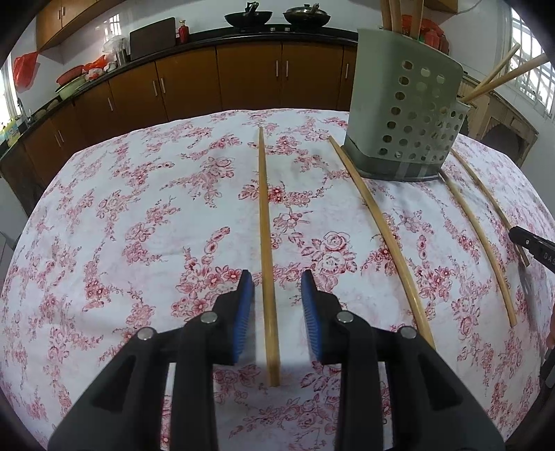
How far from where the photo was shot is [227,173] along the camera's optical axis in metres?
0.198

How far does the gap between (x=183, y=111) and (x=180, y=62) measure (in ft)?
1.141

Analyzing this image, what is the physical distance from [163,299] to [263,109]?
4.492 ft

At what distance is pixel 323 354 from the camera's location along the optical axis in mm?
66

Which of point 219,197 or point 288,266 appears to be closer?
point 288,266

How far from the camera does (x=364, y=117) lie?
0.167 m

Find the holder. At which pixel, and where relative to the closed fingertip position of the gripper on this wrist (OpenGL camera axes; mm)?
[403, 114], offset (109, 132, -11)

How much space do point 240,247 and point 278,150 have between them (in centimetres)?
12.8

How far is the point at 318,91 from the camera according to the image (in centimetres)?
115.1

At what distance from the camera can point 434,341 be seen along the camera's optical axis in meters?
0.098

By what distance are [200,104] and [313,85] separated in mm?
720

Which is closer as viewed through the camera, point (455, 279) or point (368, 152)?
point (455, 279)

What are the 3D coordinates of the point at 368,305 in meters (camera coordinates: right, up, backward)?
(0.057, -0.050, -0.119)

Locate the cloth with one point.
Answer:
[139,215]

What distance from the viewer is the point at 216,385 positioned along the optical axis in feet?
0.291

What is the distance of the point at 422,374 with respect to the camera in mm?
44

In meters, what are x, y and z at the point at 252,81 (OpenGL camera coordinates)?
(-0.151, 0.875, -1.064)

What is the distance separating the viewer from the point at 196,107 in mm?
1139

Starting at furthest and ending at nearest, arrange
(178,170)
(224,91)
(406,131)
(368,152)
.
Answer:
(224,91) → (178,170) → (368,152) → (406,131)
